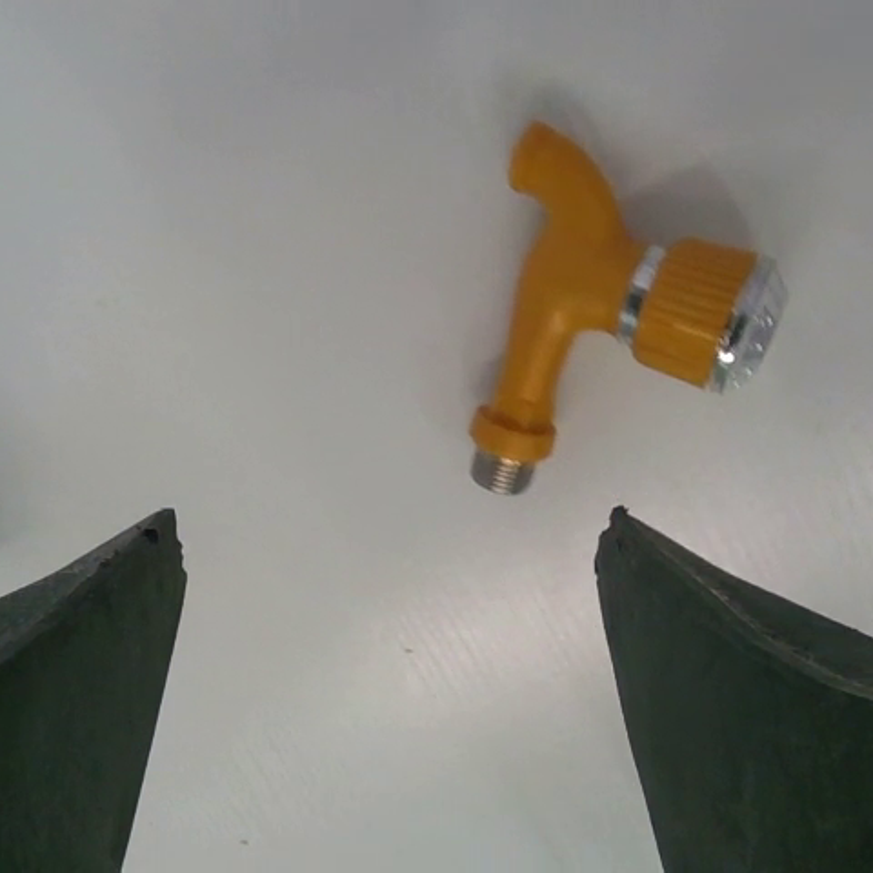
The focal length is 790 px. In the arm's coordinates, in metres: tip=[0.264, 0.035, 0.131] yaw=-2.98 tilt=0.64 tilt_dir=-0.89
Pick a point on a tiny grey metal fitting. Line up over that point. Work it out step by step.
Tiny grey metal fitting: pixel (502, 473)
Spot straight below the gripper: (509, 385)
Gap right in the picture ~ -0.001 m
Gap up in the picture ~ -0.028 m
Picture right, in the arm's axes = (cos(yaw), sin(yaw)) = (cos(-2.98), sin(-2.98)) = (-0.987, -0.161)
Picture up, in the arm's axes = (-sin(yaw), cos(yaw)) = (0.161, -0.987)
Move = gap right * picture right + gap up * picture up = -0.001 * (-0.987, -0.161) + (-0.028) * (0.161, -0.987) = (-0.004, 0.028) m
Target = tip + move = (0.264, 0.035) + (-0.004, 0.028) = (0.260, 0.063) m
Length of the move = sqrt((-0.004)**2 + 0.028**2) = 0.028 m
Lined up before moving (within 0.02 m)? 0.028 >= 0.02, so no
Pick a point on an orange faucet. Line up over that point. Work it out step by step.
Orange faucet: pixel (684, 299)
Spot straight below the gripper: (509, 385)
Gap right in the picture ~ 0.047 m
Gap up in the picture ~ 0.032 m
Picture right, in the arm's axes = (cos(yaw), sin(yaw)) = (cos(-2.98), sin(-2.98)) = (-0.987, -0.161)
Picture up, in the arm's axes = (-sin(yaw), cos(yaw)) = (0.161, -0.987)
Move = gap right * picture right + gap up * picture up = 0.047 * (-0.987, -0.161) + 0.032 * (0.161, -0.987) = (-0.041, -0.039) m
Target = tip + move = (0.264, 0.035) + (-0.041, -0.039) = (0.223, -0.004) m
Length of the move = sqrt((-0.041)**2 + (-0.039)**2) = 0.057 m
Lined up before moving (within 0.02 m)? 0.057 >= 0.02, so no
